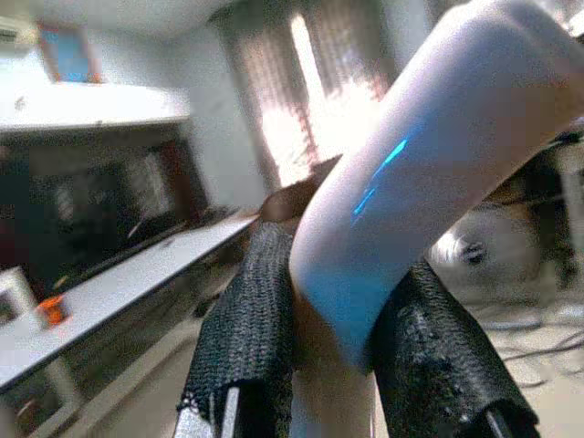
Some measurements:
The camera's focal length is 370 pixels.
1. What's the z-distance of pixel (550, 130) from the camera? Roughly is fine.
65 millimeters
2. Pixel (382, 287) — depth? Roughly is fine.
66 millimeters
3. Work out how far pixel (372, 229) is from pixel (449, 16). Roughly is fine.
39 millimeters
4. What's the as-the-crow-flies distance from pixel (382, 287) to pixel (308, 382)? Roughly is fine.
28 millimeters
5. How far away does pixel (372, 229) sit from the point where this was shot? Roughly is fine.
63 millimeters
6. Looking at this photo, what's the depth of pixel (308, 382)? Roughly is fine.
77 millimeters
